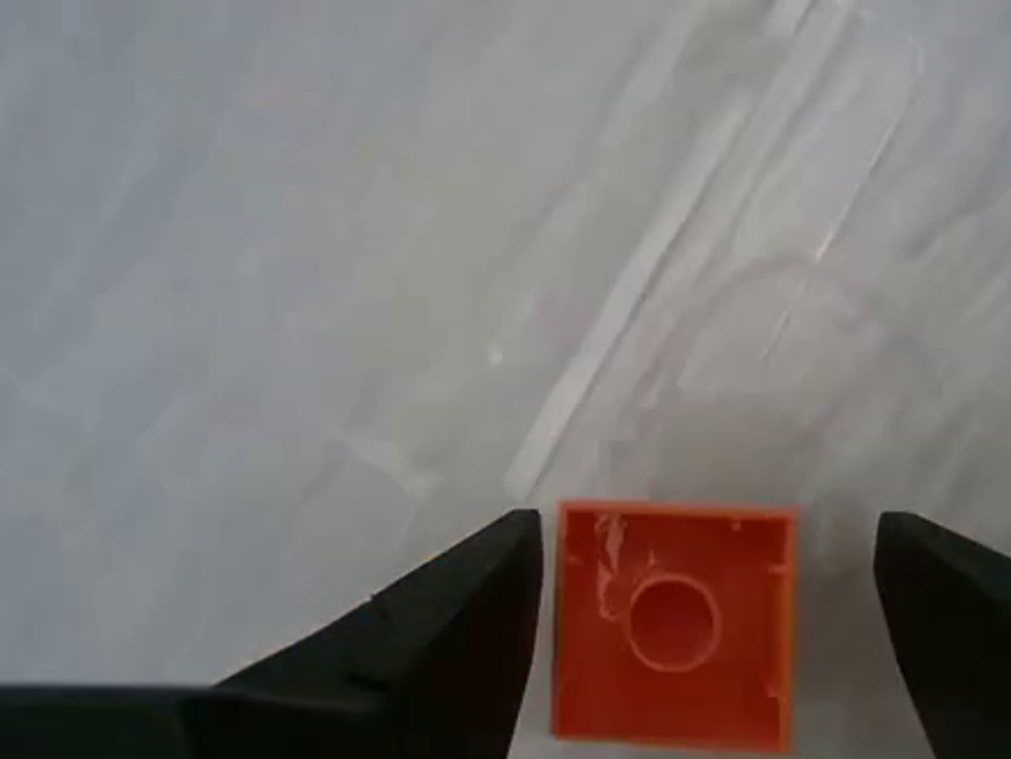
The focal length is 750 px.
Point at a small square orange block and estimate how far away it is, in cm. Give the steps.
Location: (675, 574)
Opposite edges: (670, 743), (679, 505)
Span in pixels = √((679 - 670)² + (743 - 505)²) = 238 px
Actual span ≈ 3.1 cm
Distance = focal length × actual span / span in pixels = 750 × 3.1 / 238 = 9.8 cm
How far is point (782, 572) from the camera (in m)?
0.097
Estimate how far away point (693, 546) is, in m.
0.100
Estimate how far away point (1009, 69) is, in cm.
12.5
